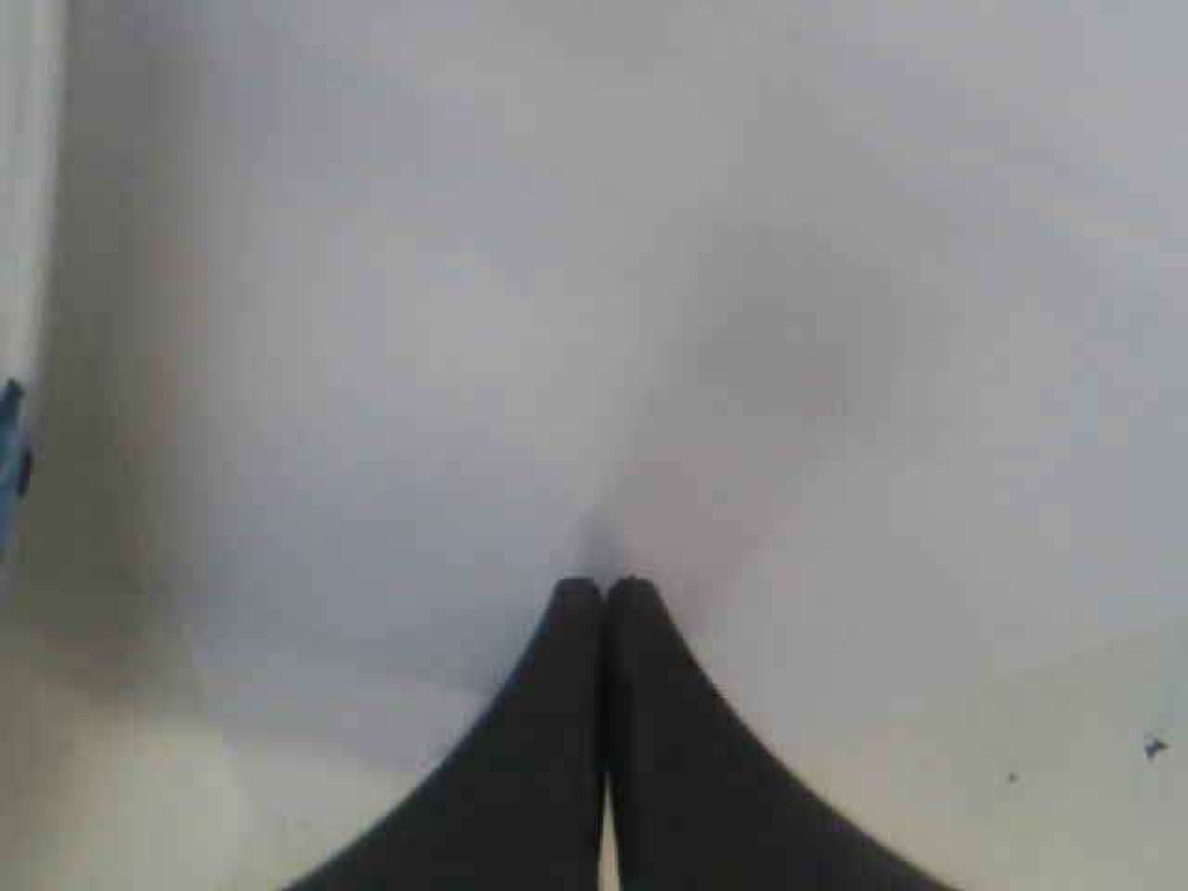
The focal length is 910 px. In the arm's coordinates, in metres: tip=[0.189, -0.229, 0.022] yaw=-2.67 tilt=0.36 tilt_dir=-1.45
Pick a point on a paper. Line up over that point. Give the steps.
Paper: pixel (557, 277)
Spot straight below the gripper: (597, 638)
Error right in the image ≈ -0.005 m
Error up in the image ≈ 0.049 m
Image right, in the arm's axes = (cos(yaw), sin(yaw)) = (cos(-2.67), sin(-2.67)) = (-0.891, -0.454)
Image up, in the arm's axes = (-sin(yaw), cos(yaw)) = (0.454, -0.891)
Move = error right × image right + error up × image up = -0.005 × (-0.891, -0.454) + 0.049 × (0.454, -0.891) = (0.027, -0.041) m
New position = tip + move = (0.189, -0.229) + (0.027, -0.041) = (0.216, -0.270) m
Distance to move = √(0.027² + (-0.041)²) = 0.049 m
Lined up to begin with (within 0.02 m)? 0.049 ≥ 0.02, so no
